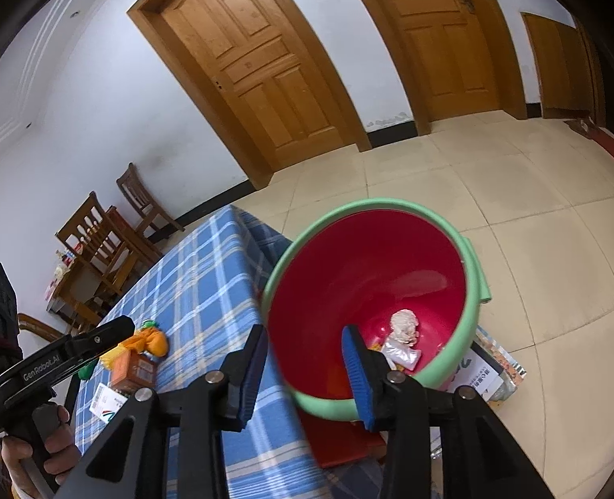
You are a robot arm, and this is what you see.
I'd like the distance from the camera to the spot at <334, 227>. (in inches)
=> 12.6 in
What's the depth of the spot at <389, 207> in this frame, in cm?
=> 28.1 cm
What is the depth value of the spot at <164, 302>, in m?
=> 0.342 m
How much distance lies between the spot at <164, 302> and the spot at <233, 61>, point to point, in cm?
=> 185.7 cm
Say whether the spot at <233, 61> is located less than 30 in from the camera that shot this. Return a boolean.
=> False
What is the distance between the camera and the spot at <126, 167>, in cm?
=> 183.9 cm
